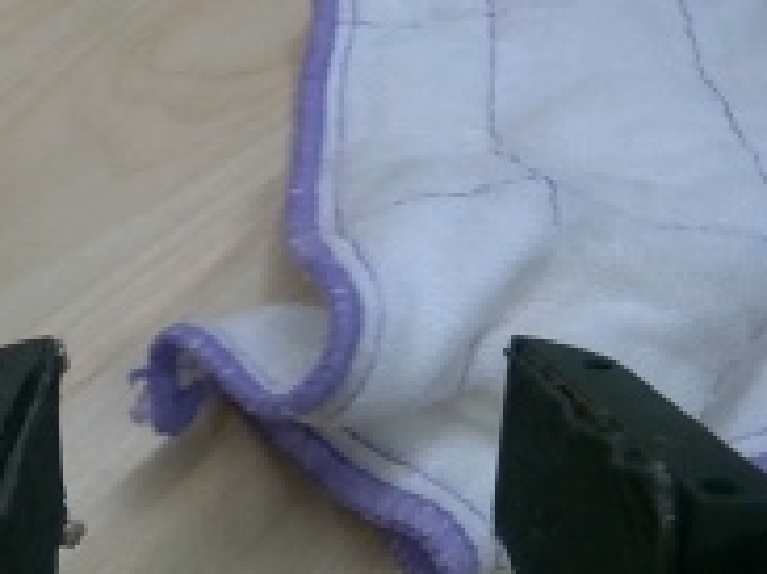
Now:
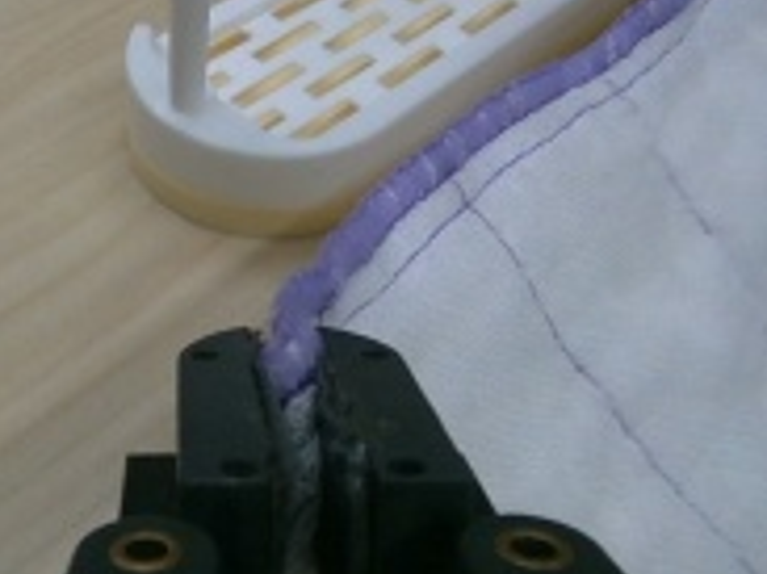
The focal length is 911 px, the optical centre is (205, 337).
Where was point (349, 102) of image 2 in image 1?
out of view
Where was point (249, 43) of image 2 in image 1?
out of view
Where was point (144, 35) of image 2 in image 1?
out of view
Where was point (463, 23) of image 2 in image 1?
out of view
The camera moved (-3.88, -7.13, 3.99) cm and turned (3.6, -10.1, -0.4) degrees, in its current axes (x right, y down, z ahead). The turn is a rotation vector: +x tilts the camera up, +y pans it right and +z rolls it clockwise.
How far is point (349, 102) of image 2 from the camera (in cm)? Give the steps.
Match in image 1: out of view, so can't triangulate
Depth: about 21.3 cm
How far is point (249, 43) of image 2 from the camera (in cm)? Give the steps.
Match in image 1: out of view, so can't triangulate
Depth: about 22.6 cm
